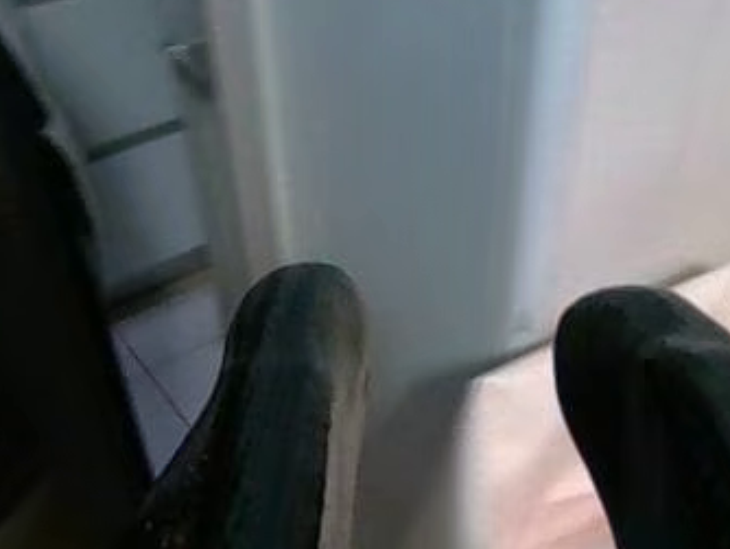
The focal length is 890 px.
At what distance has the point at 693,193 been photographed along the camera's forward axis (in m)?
0.24

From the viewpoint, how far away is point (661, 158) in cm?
22.2

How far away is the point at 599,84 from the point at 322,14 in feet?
0.32

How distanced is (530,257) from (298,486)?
0.17 m

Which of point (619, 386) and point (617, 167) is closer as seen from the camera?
point (619, 386)

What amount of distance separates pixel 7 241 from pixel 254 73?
140 mm

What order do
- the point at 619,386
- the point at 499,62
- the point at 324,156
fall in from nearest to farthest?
the point at 619,386 < the point at 499,62 < the point at 324,156

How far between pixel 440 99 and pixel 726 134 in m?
0.08

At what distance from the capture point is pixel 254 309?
9.1cm

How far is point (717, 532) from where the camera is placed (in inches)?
2.51

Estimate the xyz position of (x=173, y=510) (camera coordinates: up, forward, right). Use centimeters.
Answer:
(-1.7, 6.4, -1.4)

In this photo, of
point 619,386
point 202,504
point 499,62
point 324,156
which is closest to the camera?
point 202,504

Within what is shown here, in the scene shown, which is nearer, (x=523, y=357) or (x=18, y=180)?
(x=523, y=357)

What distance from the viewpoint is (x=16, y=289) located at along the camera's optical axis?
380 mm

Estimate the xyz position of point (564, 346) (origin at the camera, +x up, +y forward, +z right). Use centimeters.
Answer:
(-0.8, 10.0, 2.3)

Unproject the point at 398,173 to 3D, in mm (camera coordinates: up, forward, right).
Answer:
(29, 258, 10)

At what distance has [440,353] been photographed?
0.27m

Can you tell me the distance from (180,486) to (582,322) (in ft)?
0.16

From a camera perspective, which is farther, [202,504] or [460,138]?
[460,138]

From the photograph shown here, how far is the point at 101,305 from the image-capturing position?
0.46 m

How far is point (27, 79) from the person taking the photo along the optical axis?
345 mm

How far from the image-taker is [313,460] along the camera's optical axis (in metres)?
0.07

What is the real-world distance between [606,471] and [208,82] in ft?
0.82
